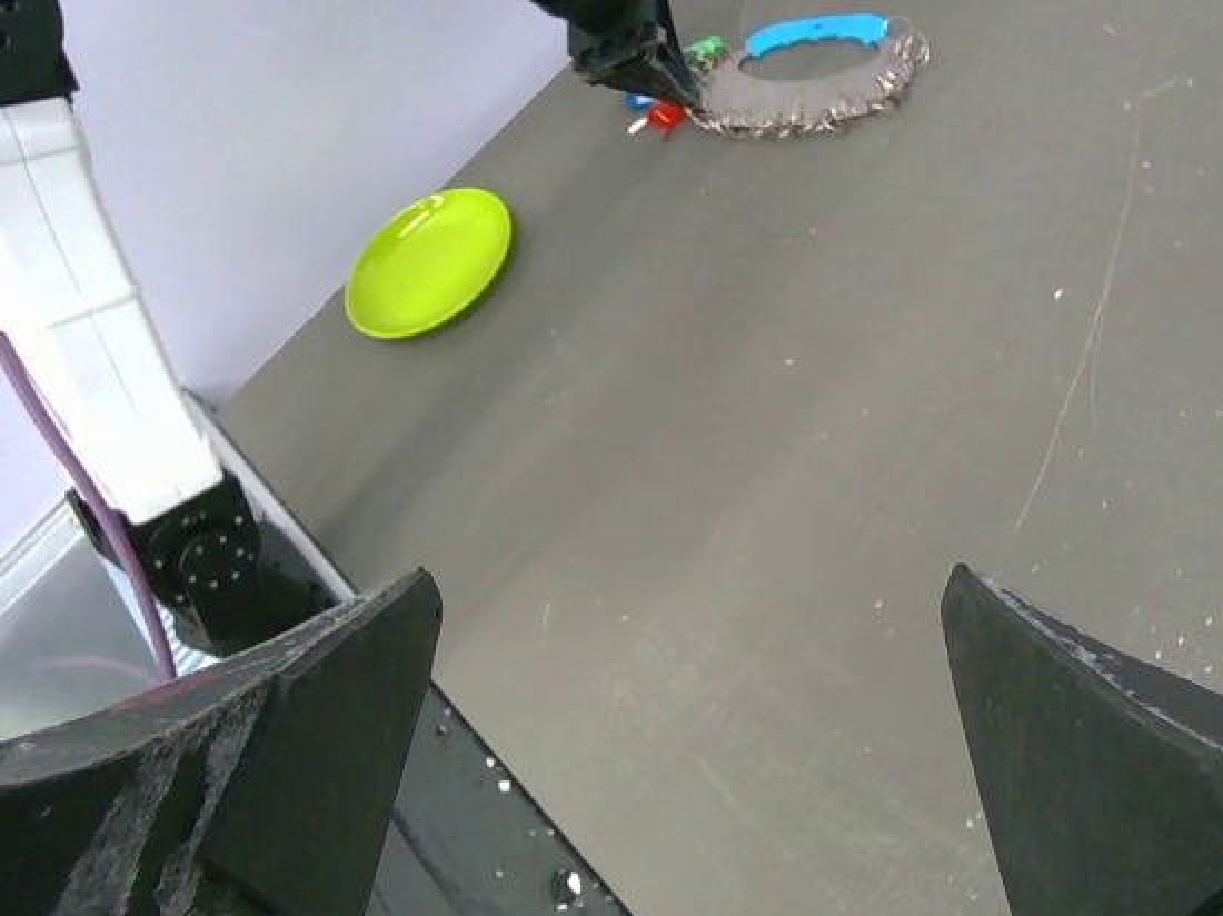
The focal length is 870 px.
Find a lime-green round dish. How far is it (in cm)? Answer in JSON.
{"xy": [436, 256], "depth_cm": 70.5}
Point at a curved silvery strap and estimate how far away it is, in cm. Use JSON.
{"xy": [743, 105], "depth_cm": 67.6}
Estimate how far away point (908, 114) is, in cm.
61.4
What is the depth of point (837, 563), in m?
0.46
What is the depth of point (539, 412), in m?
0.59
